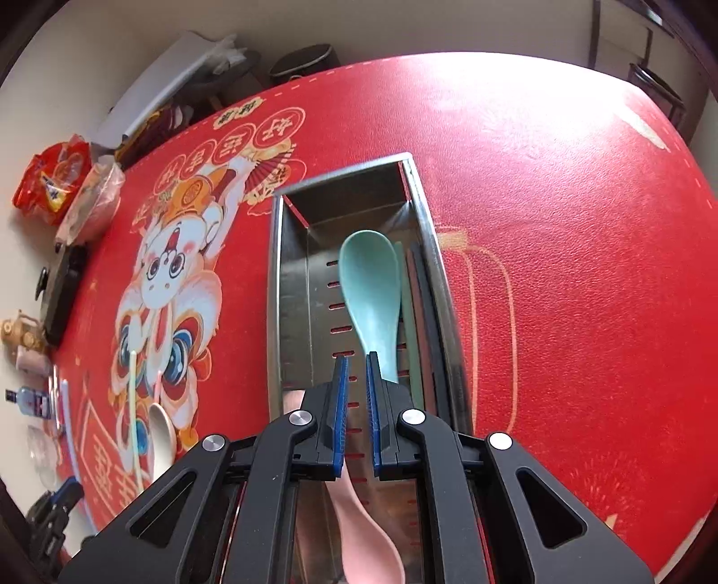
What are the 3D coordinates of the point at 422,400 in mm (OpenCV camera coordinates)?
(38, 57, 145)

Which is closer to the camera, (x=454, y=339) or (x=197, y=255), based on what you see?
(x=454, y=339)

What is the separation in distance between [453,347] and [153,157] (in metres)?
0.638

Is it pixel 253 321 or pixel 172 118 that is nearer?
pixel 253 321

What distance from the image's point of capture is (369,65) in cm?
28.7

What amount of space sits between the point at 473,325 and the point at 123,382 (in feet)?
1.176

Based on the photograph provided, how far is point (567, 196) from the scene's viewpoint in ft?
0.510

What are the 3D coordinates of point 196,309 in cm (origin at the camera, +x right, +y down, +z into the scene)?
(-14.1, 1.0, 22.1)

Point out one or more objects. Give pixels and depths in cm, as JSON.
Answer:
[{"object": "teal spoon", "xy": [370, 283], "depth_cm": 16.6}, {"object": "steel utensil tray", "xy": [287, 288], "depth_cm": 16.2}, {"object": "pink spoon", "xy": [364, 530], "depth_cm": 11.5}]

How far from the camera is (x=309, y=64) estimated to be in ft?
2.110

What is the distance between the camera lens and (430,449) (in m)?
0.063

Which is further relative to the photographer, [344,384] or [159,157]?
[159,157]

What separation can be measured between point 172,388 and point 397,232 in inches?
9.16

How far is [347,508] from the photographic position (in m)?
0.120

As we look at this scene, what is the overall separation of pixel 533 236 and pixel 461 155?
0.297 ft

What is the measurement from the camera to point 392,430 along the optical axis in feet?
0.245

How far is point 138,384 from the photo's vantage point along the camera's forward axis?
0.721 feet

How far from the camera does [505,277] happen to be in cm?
15.5
